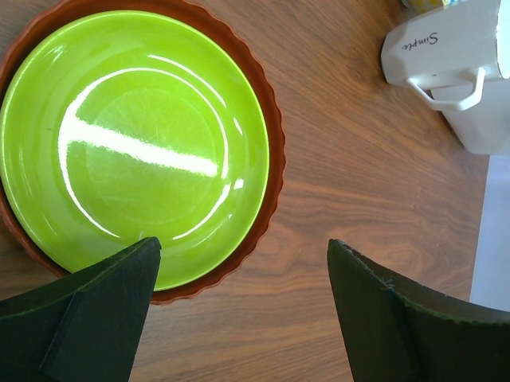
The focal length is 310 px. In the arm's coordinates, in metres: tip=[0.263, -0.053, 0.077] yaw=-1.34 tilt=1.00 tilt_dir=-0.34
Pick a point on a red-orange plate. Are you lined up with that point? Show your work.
Red-orange plate: at (267, 215)
Where the gripper would land, going straight down: (184, 228)
Error right in the image ≈ 0.062 m
Error up in the image ≈ 0.004 m
Image right, in the arm's axes = (cos(yaw), sin(yaw)) = (cos(-1.34), sin(-1.34)) = (0.229, -0.973)
Image up, in the arm's axes = (-sin(yaw), cos(yaw)) = (0.973, 0.229)
Move = error right × image right + error up × image up = 0.062 × (0.229, -0.973) + 0.004 × (0.973, 0.229) = (0.018, -0.059) m
New position = tip + move = (0.263, -0.053) + (0.018, -0.059) = (0.281, -0.112) m
Length of the move = √(0.018² + (-0.059)²) = 0.062 m
Lined up (within 0.02 m)? 0.062 ≥ 0.02, so no
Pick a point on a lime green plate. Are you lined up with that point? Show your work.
Lime green plate: at (135, 135)
Where the gripper would land, going straight down: (184, 228)
Error right in the image ≈ -0.028 m
Error up in the image ≈ 0.055 m
Image right, in the arm's axes = (cos(yaw), sin(yaw)) = (cos(-1.34), sin(-1.34)) = (0.229, -0.973)
Image up, in the arm's axes = (-sin(yaw), cos(yaw)) = (0.973, 0.229)
Move = error right × image right + error up × image up = -0.028 × (0.229, -0.973) + 0.055 × (0.973, 0.229) = (0.047, 0.040) m
New position = tip + move = (0.263, -0.053) + (0.047, 0.040) = (0.310, -0.013) m
Length of the move = √(0.047² + 0.040²) = 0.062 m
Lined up (within 0.02 m)? 0.062 ≥ 0.02, so no
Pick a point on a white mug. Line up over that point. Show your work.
White mug: at (453, 63)
Where the gripper would land, going straight down: (184, 228)
Error right in the image ≈ 0.246 m
Error up in the image ≈ 0.142 m
Image right, in the arm's axes = (cos(yaw), sin(yaw)) = (cos(-1.34), sin(-1.34)) = (0.229, -0.973)
Image up, in the arm's axes = (-sin(yaw), cos(yaw)) = (0.973, 0.229)
Move = error right × image right + error up × image up = 0.246 × (0.229, -0.973) + 0.142 × (0.973, 0.229) = (0.194, -0.207) m
New position = tip + move = (0.263, -0.053) + (0.194, -0.207) = (0.457, -0.260) m
Length of the move = √(0.194² + (-0.207)²) = 0.284 m
Already lined up (within 0.02 m)? 0.284 ≥ 0.02, so no
